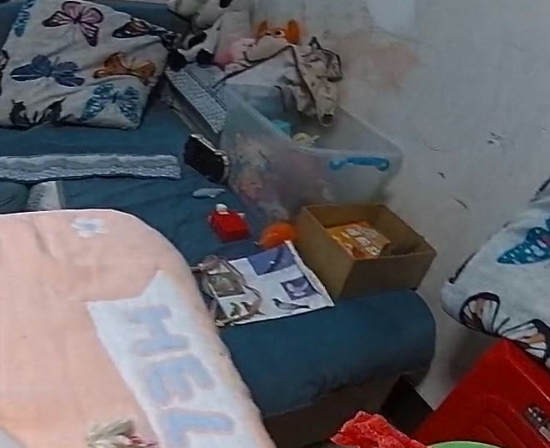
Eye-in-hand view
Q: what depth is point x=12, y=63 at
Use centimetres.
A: roughly 150.5 cm
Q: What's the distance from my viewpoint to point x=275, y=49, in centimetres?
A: roughly 156.5 cm
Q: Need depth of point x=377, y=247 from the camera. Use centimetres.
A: roughly 120.3 cm
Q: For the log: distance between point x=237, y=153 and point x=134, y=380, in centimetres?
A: roughly 99.4 cm
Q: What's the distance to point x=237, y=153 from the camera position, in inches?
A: roughly 52.5 in
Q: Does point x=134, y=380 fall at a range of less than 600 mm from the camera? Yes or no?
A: yes
